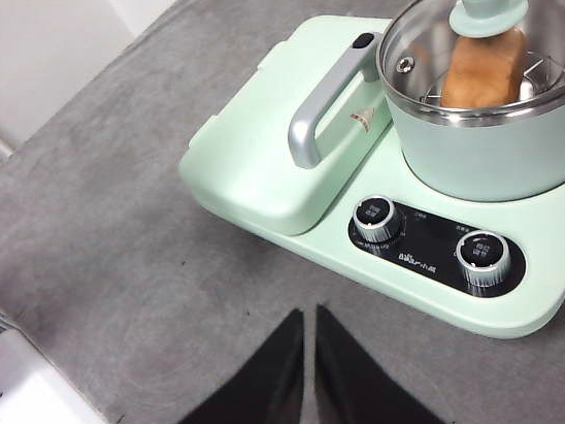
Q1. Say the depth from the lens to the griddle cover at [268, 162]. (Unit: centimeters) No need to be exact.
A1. Approx. 41 centimeters.

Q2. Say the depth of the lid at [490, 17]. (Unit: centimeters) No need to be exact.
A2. Approx. 29 centimeters.

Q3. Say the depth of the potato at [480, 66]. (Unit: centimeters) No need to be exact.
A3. Approx. 31 centimeters.

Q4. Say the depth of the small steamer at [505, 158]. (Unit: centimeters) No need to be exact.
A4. Approx. 30 centimeters.

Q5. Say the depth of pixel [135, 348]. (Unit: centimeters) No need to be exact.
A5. Approx. 46 centimeters.

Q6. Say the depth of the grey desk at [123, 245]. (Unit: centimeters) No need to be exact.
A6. Approx. 56 centimeters.

